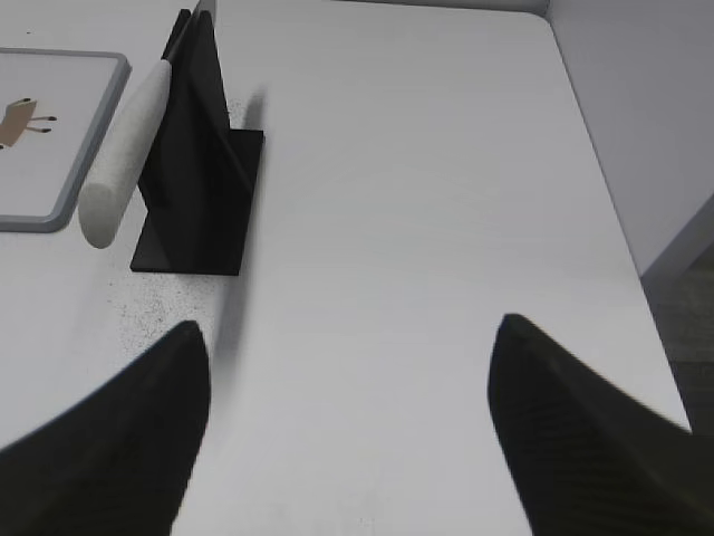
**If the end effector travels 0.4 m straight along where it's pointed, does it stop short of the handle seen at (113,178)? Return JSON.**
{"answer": false}

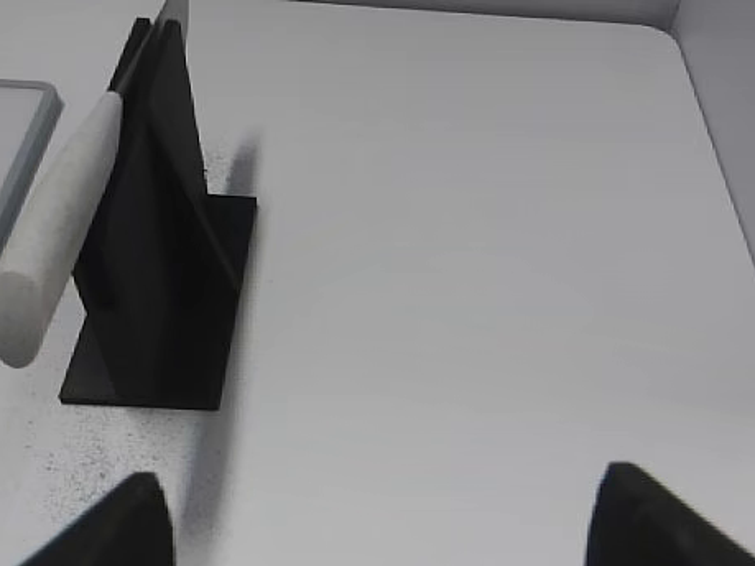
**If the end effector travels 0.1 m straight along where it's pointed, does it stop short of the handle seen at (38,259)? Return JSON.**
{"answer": true}

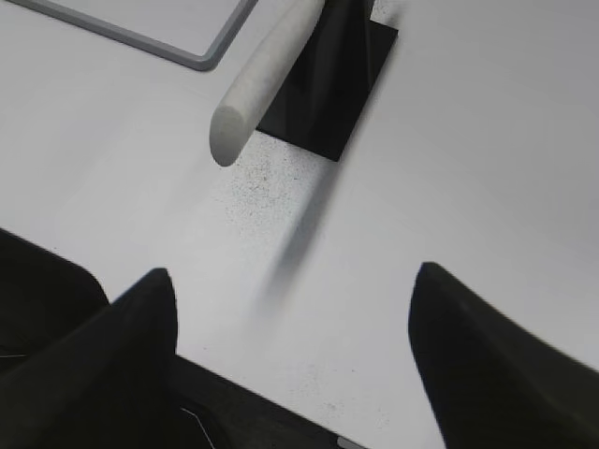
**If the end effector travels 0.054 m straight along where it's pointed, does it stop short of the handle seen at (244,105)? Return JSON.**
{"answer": true}

